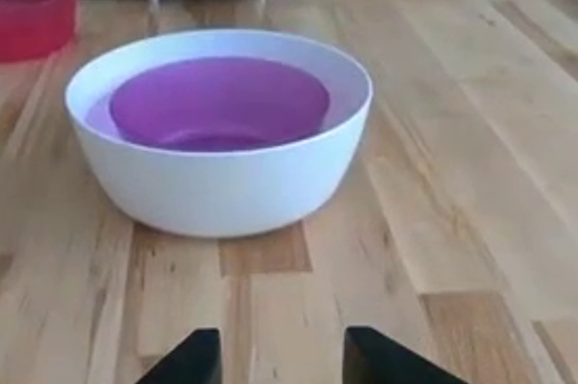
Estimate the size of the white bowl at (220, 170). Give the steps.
Actual span ≈ 14.2 cm
Edge pixels: (76, 133), (364, 133)
Apparent span = 364 - 76 = 288 px
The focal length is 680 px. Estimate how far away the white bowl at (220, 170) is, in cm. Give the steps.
Depth = focal length * actual span / apparent span = 680 * 14.2 / 288 = 33.5 cm
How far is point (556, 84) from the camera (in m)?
0.493
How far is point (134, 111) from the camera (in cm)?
40.3
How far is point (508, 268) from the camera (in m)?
0.324
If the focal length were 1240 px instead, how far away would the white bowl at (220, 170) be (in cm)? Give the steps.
Depth = focal length * actual span / apparent span = 1240 * 14.2 / 288 = 61.1 cm
